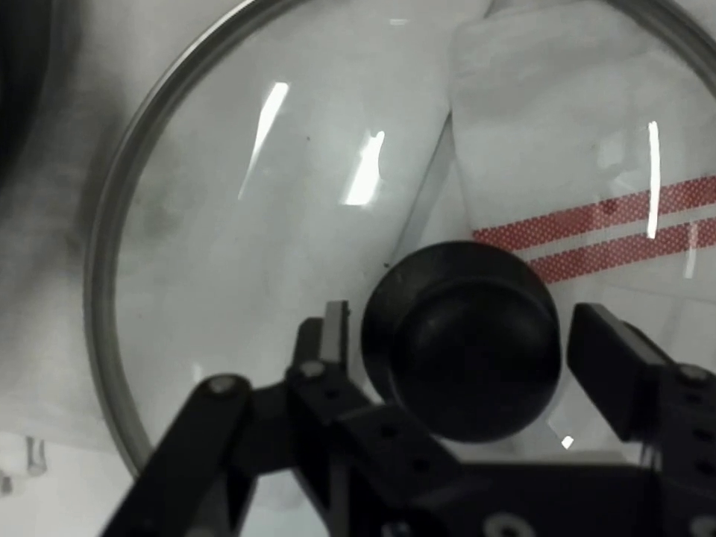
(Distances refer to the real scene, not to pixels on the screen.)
distance from the spot at pixel (x=652, y=176) to the spot at pixel (x=201, y=154) is roughly 15.8 centimetres
From the viewpoint of this photo, the spot at pixel (x=515, y=358) is 14.5 centimetres away.
The distance of the spot at pixel (x=283, y=93) from the spot at pixel (x=515, y=358) is about 11.5 centimetres.
The spot at pixel (x=108, y=313) has a depth from the camera of 19.6 centimetres.
The distance separating the spot at pixel (x=127, y=104) and the spot at pixel (x=535, y=89) is roughly 13.9 centimetres.
The camera's distance to the spot at pixel (x=127, y=104) comes out to 18.7 centimetres.
From where the picture was taken, the spot at pixel (x=283, y=93) is about 18.7 centimetres away.
